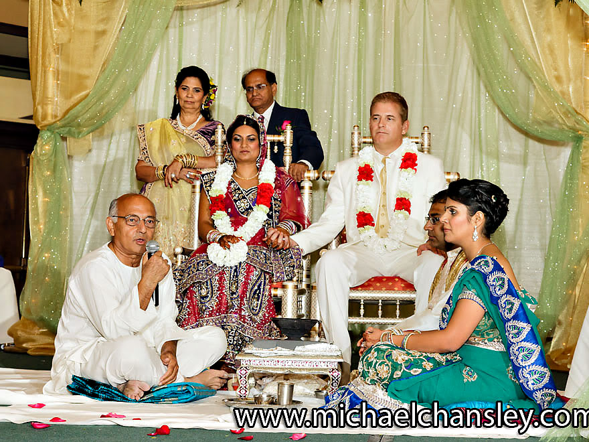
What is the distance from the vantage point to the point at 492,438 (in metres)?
2.81

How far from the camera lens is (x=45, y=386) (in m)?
3.47

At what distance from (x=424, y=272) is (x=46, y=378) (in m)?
2.26

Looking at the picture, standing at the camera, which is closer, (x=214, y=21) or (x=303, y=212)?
(x=303, y=212)

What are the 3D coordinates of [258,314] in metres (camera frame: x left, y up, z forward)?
(0.22, -0.57, 4.36)

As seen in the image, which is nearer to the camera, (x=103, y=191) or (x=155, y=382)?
(x=155, y=382)

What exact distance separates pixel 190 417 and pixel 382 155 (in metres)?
2.51

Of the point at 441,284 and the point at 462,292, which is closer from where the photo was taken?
the point at 462,292

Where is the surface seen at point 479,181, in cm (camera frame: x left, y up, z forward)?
(-81, 17, 313)

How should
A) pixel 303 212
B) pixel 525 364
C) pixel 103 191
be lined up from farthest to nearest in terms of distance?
pixel 103 191
pixel 303 212
pixel 525 364

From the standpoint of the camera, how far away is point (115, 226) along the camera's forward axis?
12.2 ft

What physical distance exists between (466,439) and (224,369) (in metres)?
1.74

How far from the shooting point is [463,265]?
3149 millimetres

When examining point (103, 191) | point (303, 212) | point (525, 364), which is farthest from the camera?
point (103, 191)

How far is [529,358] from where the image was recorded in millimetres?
2883

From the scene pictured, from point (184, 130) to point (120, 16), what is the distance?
44.2 inches

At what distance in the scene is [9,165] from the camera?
9.25m

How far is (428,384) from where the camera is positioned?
296 cm

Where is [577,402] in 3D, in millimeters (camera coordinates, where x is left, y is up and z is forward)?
(-1033, -660, 2624)

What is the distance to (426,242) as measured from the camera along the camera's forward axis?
444 centimetres

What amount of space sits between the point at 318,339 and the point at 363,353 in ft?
2.49

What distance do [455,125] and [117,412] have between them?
3724 millimetres

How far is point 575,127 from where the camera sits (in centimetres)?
503
